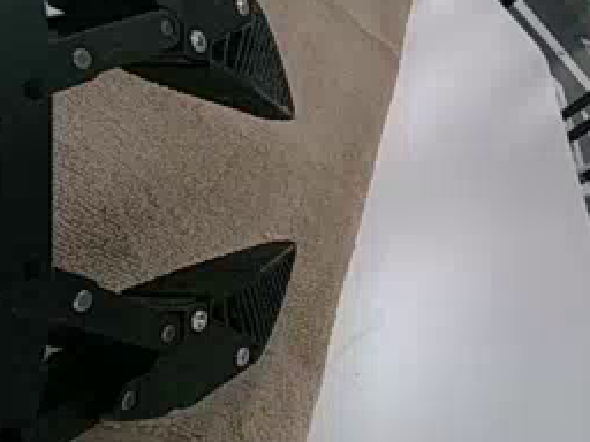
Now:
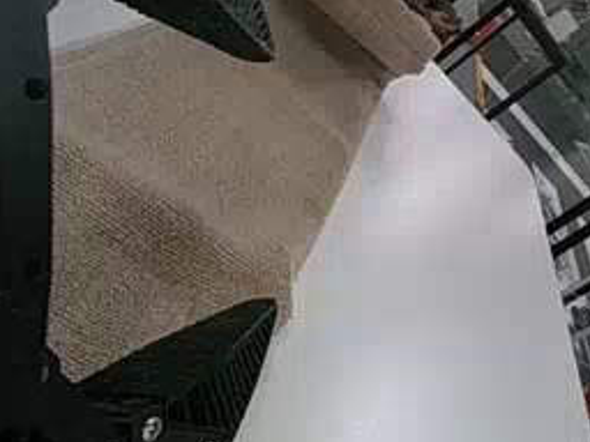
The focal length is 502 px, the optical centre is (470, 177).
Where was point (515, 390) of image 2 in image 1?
[538, 202]
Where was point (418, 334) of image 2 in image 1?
[469, 154]
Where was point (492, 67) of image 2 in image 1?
out of view
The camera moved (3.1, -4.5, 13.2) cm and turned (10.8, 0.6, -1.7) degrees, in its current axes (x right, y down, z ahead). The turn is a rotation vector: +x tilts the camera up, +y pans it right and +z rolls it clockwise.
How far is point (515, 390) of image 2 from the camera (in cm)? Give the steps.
Match in image 1: (538, 202)
Lens distortion: small
With the camera's turn undone = (538, 202) rotated by (-10.8, -0.6, 1.7) degrees = (532, 301)
Parallax in y = 301 - 390 = -89 px
Pixels from centre = 301 - 177 = 124 px
Depth = (focal length · move down - pixels from centre · move ahead) / parallax = (502 · (-4.5) - 124 · 13.2) / (-89) = (-2259 - 1636.8) / (-89) = -3895.8 / (-89) = 43.8 cm
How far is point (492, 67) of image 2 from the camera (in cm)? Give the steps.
Match in image 1: out of view, so can't triangulate
Depth by eye ≈ 621.9 cm
